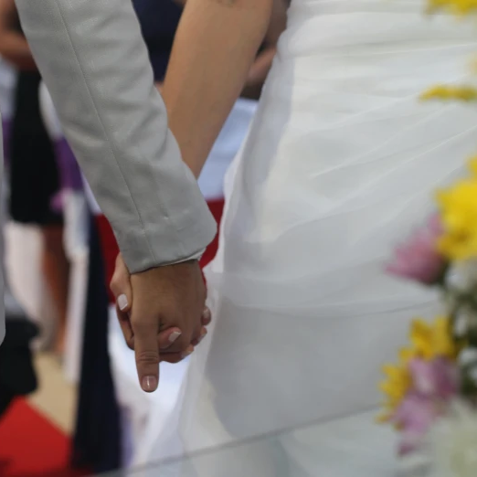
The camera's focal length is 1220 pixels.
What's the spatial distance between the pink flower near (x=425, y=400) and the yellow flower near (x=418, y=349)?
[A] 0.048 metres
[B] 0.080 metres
[A] 0.048 metres
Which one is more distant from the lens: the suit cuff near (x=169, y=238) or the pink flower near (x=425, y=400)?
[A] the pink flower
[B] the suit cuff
[B] the suit cuff
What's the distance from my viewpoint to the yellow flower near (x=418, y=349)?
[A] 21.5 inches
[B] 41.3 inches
[B] 41.3 inches
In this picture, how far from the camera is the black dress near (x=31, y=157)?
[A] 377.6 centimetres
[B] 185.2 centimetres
[A] 377.6 centimetres
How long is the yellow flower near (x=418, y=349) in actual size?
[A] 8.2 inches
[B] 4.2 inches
[B] 4.2 inches
